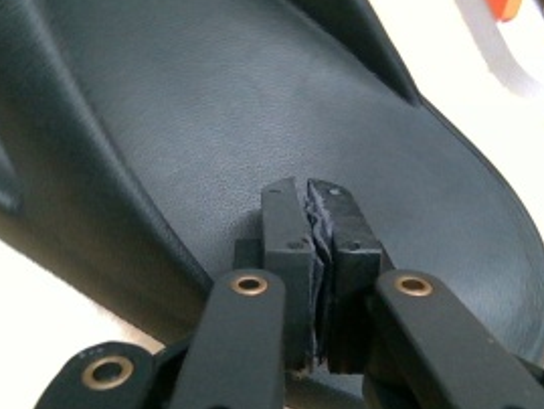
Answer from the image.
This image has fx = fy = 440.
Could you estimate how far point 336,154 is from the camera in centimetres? 13.4 centimetres.
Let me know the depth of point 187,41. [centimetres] 12.9 centimetres.
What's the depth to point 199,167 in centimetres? 11.7 centimetres.
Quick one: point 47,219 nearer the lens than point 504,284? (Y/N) Y.
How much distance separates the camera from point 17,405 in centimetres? 10.5 centimetres.
